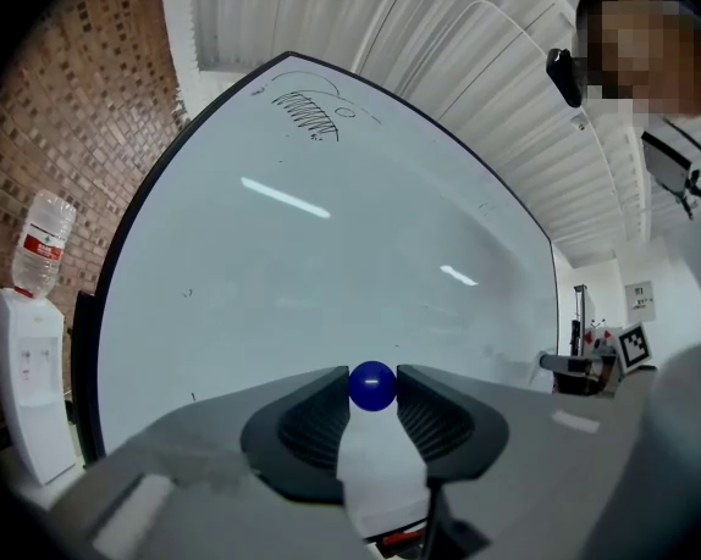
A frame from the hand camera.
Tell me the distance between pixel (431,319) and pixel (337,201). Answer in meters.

about 0.219 m

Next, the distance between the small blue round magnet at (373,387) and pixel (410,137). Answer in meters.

about 0.429 m

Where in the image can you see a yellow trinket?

can't see any yellow trinket

